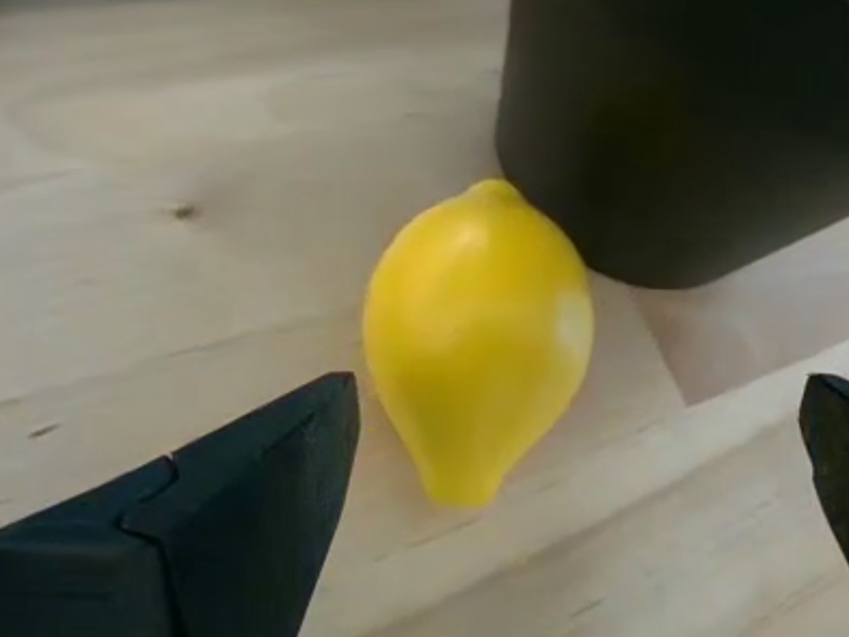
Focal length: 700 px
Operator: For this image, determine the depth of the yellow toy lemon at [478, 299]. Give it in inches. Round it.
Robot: It's about 5 in away.
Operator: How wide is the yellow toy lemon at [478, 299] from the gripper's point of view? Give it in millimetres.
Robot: About 46 mm across.
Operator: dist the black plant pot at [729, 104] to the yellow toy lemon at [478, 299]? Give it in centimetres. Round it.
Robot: ~5 cm
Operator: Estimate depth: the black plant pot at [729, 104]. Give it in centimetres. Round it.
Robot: 11 cm or so.
